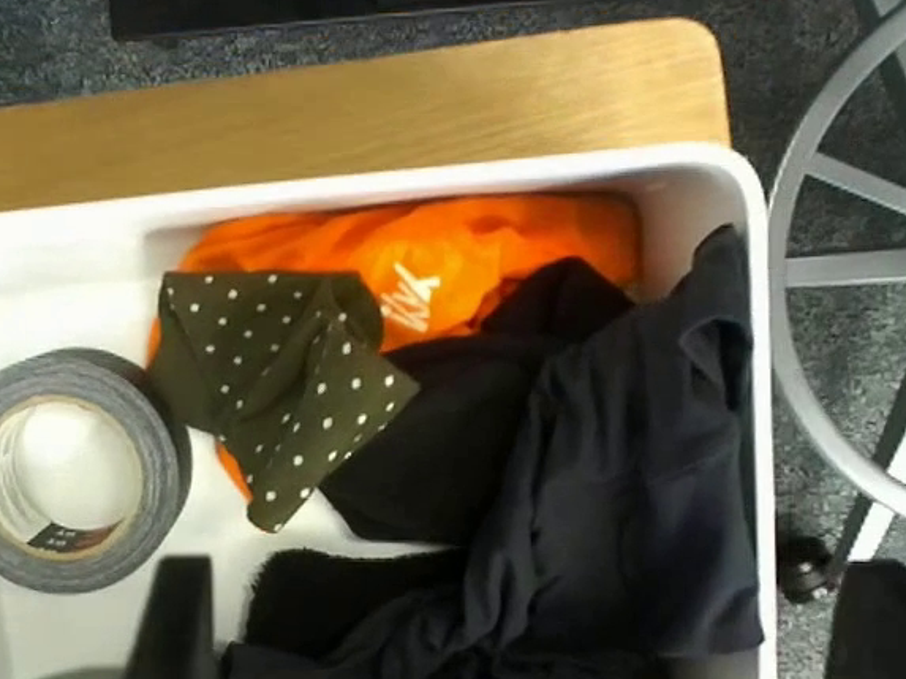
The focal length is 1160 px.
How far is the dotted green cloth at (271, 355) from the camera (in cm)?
57.2
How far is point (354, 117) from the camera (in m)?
0.60
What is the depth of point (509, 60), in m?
0.59
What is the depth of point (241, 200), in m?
0.44
